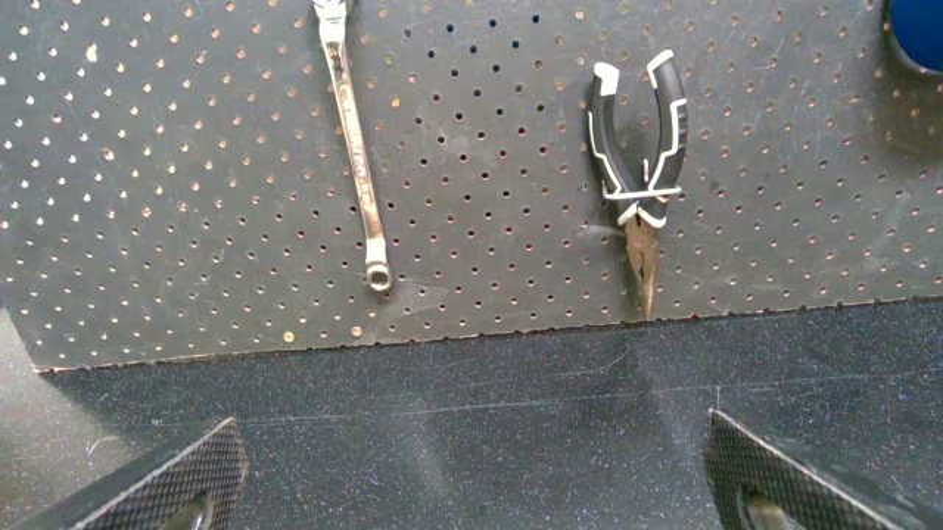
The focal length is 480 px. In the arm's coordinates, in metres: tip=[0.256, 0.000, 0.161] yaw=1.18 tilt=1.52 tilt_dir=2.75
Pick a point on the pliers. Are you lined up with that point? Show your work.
Pliers: pixel (640, 190)
Where the gripper would land if lowered straight down: below the picture
Error right in the picture ~ 0.099 m
Error up in the picture ~ 0.235 m
Picture right, in the arm's axes = (cos(yaw), sin(yaw)) = (cos(1.18), sin(1.18)) = (0.381, 0.925)
Picture up, in the arm's axes = (-sin(yaw), cos(yaw)) = (-0.925, 0.381)
Move = error right * picture right + error up * picture up = 0.099 * (0.381, 0.925) + 0.235 * (-0.925, 0.381) = (-0.180, 0.181) m
Goal = tip + move = (0.256, 0.000) + (-0.180, 0.181) = (0.076, 0.181) m
Distance to move = sqrt((-0.180)**2 + 0.181**2) = 0.255 m
Lined up (within 0.02 m)? 0.255 >= 0.02, so no
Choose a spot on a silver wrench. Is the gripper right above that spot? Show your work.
Silver wrench: pixel (329, 30)
Where the gripper would land if lowered straight down: below the picture
Error right in the picture ~ -0.083 m
Error up in the picture ~ 0.228 m
Picture right, in the arm's axes = (cos(yaw), sin(yaw)) = (cos(1.18), sin(1.18)) = (0.381, 0.925)
Picture up, in the arm's axes = (-sin(yaw), cos(yaw)) = (-0.925, 0.381)
Move = error right * picture right + error up * picture up = -0.083 * (0.381, 0.925) + 0.228 * (-0.925, 0.381) = (-0.243, 0.010) m
Goal = tip + move = (0.256, 0.000) + (-0.243, 0.010) = (0.013, 0.010) m
Distance to move = sqrt((-0.243)**2 + 0.010**2) = 0.243 m
Lined up (within 0.02 m)? 0.243 >= 0.02, so no
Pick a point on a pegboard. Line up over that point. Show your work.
Pegboard: pixel (181, 230)
Where the gripper would land if lowered straight down: below the picture
Error right in the picture ~ -0.214 m
Error up in the picture ~ 0.223 m
Picture right, in the arm's axes = (cos(yaw), sin(yaw)) = (cos(1.18), sin(1.18)) = (0.381, 0.925)
Picture up, in the arm's axes = (-sin(yaw), cos(yaw)) = (-0.925, 0.381)
Move = error right * picture right + error up * picture up = -0.214 * (0.381, 0.925) + 0.223 * (-0.925, 0.381) = (-0.288, -0.113) m
Goal = tip + move = (0.256, 0.000) + (-0.288, -0.113) = (-0.032, -0.113) m
Distance to move = sqrt((-0.288)**2 + (-0.113)**2) = 0.309 m
Lined up before the move (within 0.02 m)? 0.309 >= 0.02, so no
